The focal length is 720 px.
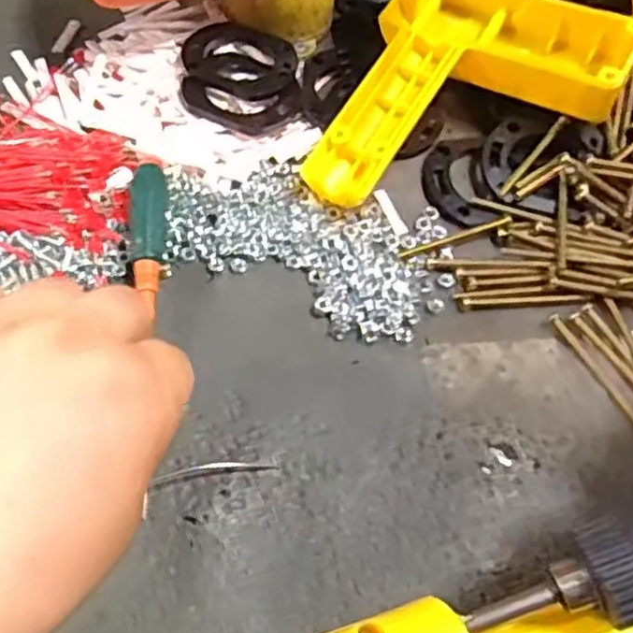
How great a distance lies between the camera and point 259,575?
25.6 cm

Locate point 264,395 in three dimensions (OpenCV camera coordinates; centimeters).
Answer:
(-2.1, 3.1, 28.7)

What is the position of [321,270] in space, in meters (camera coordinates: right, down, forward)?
(0.001, -0.020, 0.316)

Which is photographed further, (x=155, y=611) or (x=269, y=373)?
(x=269, y=373)

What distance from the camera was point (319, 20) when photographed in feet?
1.223

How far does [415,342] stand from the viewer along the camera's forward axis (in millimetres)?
305

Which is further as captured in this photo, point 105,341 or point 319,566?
point 319,566

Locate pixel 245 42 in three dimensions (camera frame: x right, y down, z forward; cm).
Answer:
(-3.7, -14.3, 37.0)

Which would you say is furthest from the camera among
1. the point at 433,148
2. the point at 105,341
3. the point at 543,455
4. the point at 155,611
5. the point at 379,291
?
the point at 433,148

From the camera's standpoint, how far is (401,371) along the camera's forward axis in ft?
0.975

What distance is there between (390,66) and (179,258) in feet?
0.462

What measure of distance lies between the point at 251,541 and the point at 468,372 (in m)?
0.109

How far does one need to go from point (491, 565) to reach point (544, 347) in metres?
0.096

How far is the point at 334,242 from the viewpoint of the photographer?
321mm

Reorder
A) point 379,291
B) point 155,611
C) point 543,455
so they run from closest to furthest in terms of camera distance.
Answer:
point 155,611
point 543,455
point 379,291

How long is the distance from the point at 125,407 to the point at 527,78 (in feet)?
0.844

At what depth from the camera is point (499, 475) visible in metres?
0.276

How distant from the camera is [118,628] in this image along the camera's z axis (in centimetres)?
23.9

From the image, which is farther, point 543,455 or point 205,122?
point 205,122

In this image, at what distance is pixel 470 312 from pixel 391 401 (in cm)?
5.7

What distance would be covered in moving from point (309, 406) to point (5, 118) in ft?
0.673

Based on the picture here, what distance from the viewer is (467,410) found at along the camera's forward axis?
0.288 metres

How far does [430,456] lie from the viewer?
28.0 centimetres
